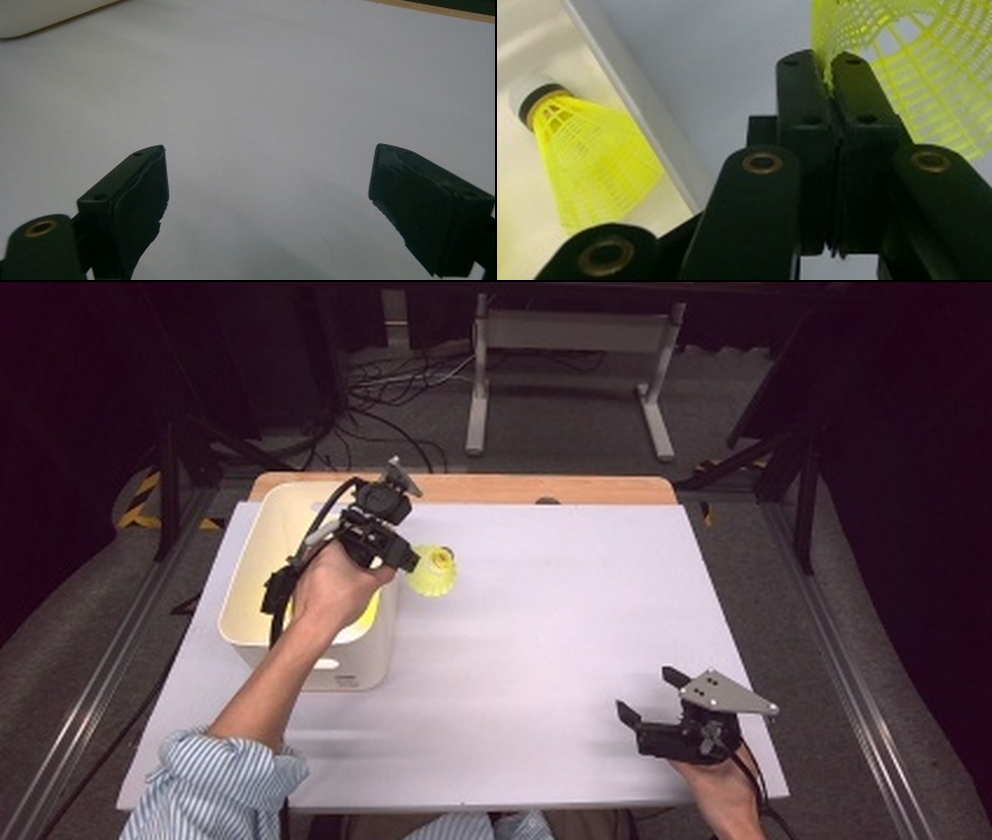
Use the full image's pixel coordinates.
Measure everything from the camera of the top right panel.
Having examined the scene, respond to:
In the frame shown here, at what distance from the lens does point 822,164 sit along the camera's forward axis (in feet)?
0.284

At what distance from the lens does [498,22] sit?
259 mm

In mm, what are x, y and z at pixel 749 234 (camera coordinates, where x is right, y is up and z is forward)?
(1, -13, 64)

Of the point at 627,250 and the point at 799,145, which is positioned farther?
the point at 799,145

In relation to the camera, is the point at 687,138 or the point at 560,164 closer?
the point at 560,164

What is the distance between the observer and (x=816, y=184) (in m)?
0.088

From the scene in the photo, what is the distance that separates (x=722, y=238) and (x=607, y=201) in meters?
0.190

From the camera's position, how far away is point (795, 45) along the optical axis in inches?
10.44

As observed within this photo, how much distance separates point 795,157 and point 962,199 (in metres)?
0.027

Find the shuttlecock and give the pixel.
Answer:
(930, 33)

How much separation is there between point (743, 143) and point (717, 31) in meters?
0.065

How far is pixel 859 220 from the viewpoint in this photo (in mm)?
88

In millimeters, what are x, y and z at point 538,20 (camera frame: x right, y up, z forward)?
(-111, 65, 259)

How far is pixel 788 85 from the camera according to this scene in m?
0.101

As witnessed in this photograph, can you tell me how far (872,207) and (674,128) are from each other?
0.616ft

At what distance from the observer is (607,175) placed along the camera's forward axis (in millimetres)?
238

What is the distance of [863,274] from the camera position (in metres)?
0.261
